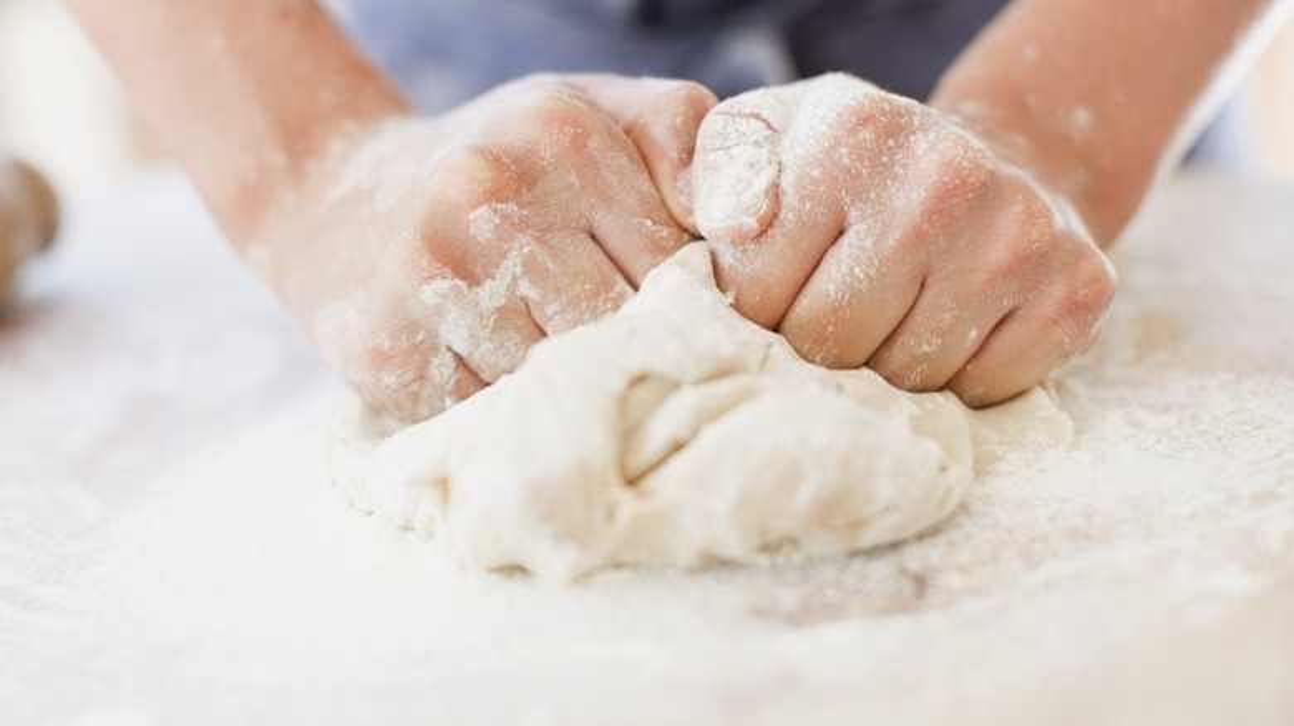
[request] What's the distance to the kneaded dough at (681, 446) from the camera position? Give it in cm.
[reply] 41.0
